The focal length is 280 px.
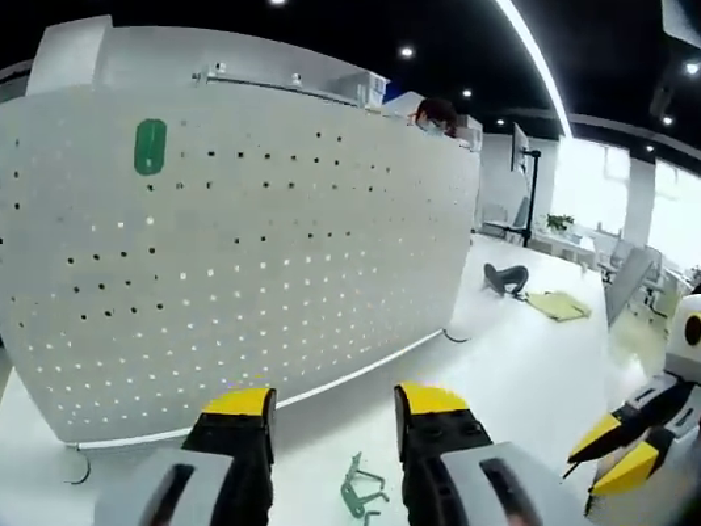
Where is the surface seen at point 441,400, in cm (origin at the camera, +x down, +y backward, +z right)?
(4.6, -8.2, 3.1)

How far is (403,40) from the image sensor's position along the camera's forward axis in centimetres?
256.2

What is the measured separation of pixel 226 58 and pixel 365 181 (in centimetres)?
277.2

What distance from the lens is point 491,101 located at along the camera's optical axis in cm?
386.6

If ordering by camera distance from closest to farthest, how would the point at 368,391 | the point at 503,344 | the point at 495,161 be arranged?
1. the point at 368,391
2. the point at 503,344
3. the point at 495,161

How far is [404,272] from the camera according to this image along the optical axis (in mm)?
408

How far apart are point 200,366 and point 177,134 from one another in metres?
0.22

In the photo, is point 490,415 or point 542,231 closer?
point 490,415

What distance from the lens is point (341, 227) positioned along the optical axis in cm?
30.6

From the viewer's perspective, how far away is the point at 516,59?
2391 mm

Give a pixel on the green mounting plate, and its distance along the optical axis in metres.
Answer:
[150, 147], 0.159 metres

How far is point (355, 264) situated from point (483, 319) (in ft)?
1.55

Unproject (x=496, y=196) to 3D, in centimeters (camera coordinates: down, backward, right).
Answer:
(-124.2, -463.8, 278.9)

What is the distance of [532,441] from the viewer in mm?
268

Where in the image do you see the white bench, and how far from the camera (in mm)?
[520,383], 397 mm

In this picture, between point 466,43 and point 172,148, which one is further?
point 466,43

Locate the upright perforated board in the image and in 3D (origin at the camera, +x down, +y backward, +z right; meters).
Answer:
(231, 252), at (-0.009, -0.233, -0.106)

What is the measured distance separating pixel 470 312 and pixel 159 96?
0.74m

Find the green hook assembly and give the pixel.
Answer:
(359, 514)

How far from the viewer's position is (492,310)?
69.3cm

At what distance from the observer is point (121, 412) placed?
0.19 meters
